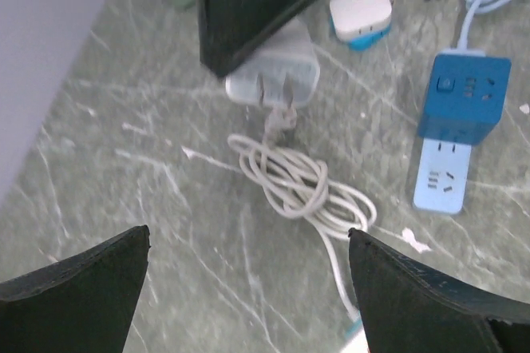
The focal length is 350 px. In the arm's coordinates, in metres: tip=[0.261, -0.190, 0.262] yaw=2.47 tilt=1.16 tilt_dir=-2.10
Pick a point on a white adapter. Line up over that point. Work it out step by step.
White adapter: pixel (360, 16)
Where the gripper would land: (326, 263)
Offset right in the picture ≈ 0.056 m
Offset up in the picture ≈ 0.274 m
Picture right, in the arm's axes = (cos(yaw), sin(yaw)) = (cos(2.47), sin(2.47)) = (-0.783, 0.622)
Picture up, in the arm's axes = (-sin(yaw), cos(yaw)) = (-0.622, -0.783)
Move = offset right × picture right + offset up × picture up = 0.056 × (-0.783, 0.622) + 0.274 × (-0.622, -0.783) = (-0.214, -0.180) m
Goal = tip + move = (0.261, -0.190) + (-0.214, -0.180) = (0.047, -0.370) m
Distance to move = √((-0.214)² + (-0.180)²) = 0.280 m
Lined up before the move (within 0.02 m)? 0.280 ≥ 0.02, so no
